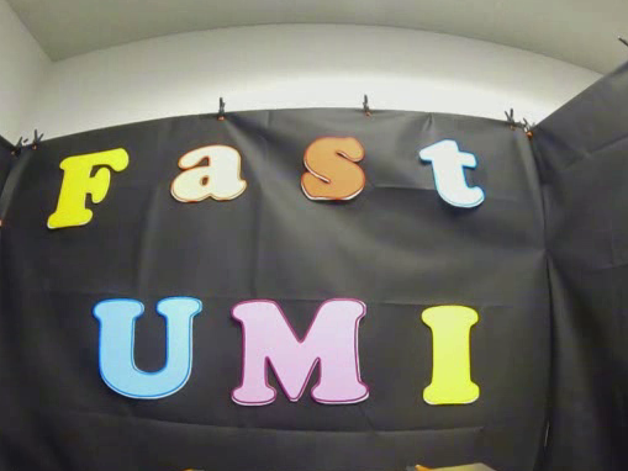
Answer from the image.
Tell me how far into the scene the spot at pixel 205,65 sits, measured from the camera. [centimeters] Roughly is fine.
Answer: About 152 cm from the camera.
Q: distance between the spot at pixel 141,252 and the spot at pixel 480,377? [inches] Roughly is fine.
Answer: It comes to 38 in.
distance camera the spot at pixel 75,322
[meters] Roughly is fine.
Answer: Roughly 0.95 m from the viewpoint.
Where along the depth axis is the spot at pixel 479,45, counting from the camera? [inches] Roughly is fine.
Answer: The spot at pixel 479,45 sits about 63 in away.
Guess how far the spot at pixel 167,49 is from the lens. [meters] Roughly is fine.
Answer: I'd estimate 1.62 m.
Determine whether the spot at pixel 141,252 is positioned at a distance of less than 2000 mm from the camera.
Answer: Yes.
